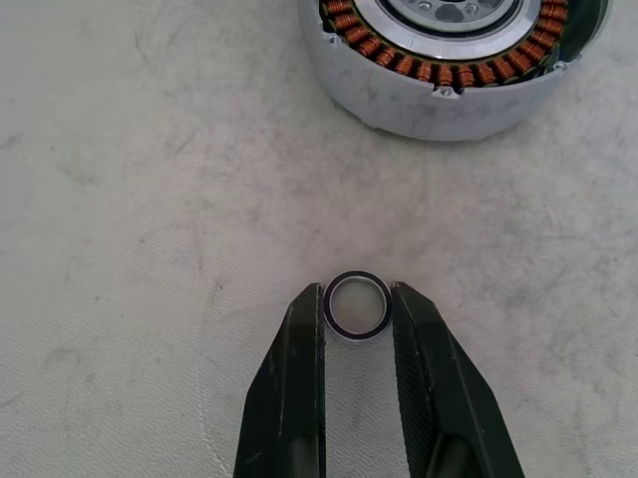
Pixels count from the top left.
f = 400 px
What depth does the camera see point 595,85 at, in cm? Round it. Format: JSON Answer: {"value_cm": 13}
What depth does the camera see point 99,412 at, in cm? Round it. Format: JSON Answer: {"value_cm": 10}
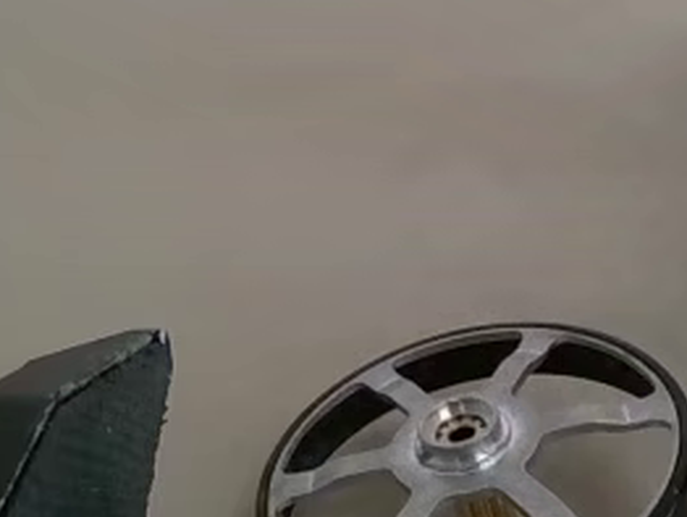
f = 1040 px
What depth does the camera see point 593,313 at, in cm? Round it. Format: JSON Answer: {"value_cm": 25}
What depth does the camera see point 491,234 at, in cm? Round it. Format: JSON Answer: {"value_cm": 28}
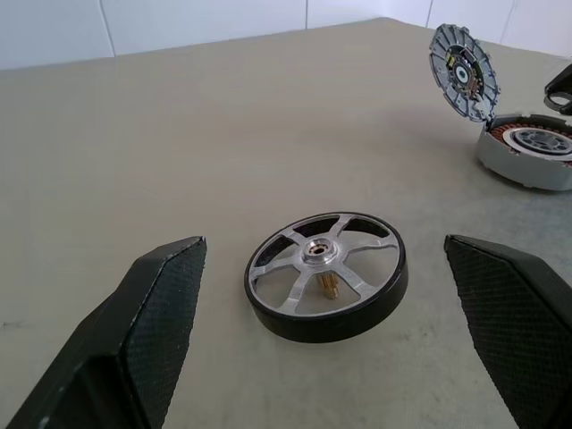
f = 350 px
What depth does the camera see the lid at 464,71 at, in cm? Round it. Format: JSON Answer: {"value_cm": 27}
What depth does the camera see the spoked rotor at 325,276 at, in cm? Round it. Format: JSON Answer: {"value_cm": 17}
